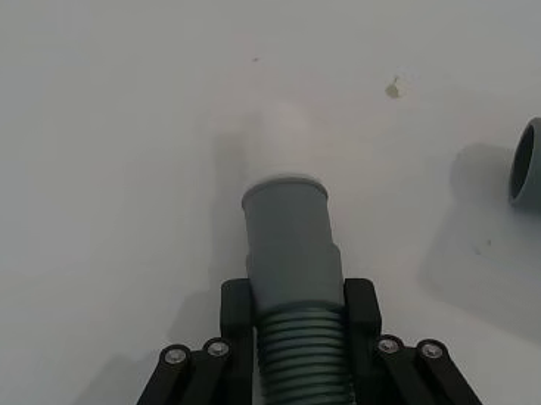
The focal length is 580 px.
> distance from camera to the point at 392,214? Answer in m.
Around 0.188 m.
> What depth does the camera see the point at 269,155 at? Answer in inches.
The camera is 7.0 in from the point at 269,155.
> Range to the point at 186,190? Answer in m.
Roughly 0.187 m from the viewpoint.
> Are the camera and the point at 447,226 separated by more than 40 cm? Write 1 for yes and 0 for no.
0
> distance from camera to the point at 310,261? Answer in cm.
About 15.8 cm.
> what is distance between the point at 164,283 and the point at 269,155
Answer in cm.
About 5.0 cm apart.
